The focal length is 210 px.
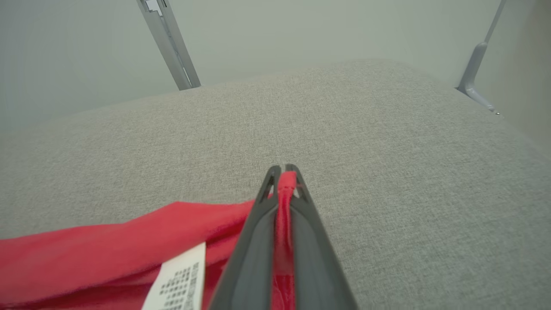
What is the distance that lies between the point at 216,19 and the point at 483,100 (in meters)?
0.930

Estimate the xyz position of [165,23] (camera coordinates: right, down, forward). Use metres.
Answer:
(-0.297, -0.357, 0.570)

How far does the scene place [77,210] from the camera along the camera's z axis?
0.628ft

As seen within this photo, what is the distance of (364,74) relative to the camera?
33.5 cm

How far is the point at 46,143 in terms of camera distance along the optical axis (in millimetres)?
298

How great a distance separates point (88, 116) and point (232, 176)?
13.28 inches

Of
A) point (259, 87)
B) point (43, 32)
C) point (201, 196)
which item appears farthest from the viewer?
point (43, 32)

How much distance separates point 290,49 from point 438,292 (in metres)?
0.663

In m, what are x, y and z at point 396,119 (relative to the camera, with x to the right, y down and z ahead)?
(0.138, -0.039, 0.238)

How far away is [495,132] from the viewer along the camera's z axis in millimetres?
214

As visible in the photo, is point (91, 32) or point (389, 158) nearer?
point (389, 158)

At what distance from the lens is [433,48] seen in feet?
2.249

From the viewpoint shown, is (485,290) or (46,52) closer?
(485,290)

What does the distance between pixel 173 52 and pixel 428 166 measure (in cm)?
68.3

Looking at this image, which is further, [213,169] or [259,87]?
[259,87]

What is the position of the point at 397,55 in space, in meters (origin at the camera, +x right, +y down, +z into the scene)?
(0.409, -0.324, 0.690)

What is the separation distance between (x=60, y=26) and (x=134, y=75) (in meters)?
0.205

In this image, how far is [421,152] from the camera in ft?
0.654

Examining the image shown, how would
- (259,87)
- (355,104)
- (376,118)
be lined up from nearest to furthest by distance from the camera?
(376,118), (355,104), (259,87)

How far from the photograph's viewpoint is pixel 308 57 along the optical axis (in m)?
0.667

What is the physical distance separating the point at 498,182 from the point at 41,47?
97.2 cm

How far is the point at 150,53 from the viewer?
0.605m

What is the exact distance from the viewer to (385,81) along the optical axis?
12.26 inches
